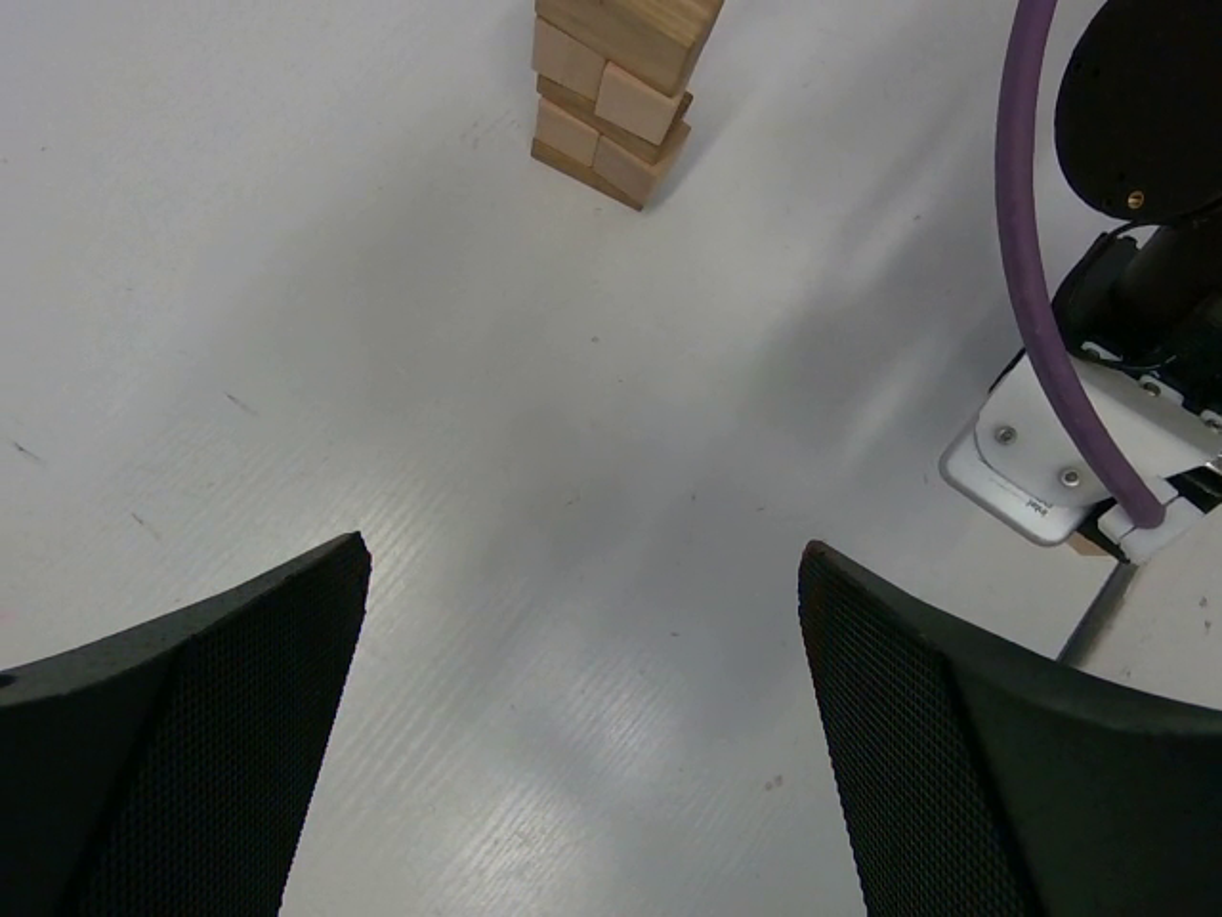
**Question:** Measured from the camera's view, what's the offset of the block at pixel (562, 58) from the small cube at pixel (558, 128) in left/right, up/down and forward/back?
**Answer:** right by 0.4cm, up by 0.7cm and back by 4.5cm

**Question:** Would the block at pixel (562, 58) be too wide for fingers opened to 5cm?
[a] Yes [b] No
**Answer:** b

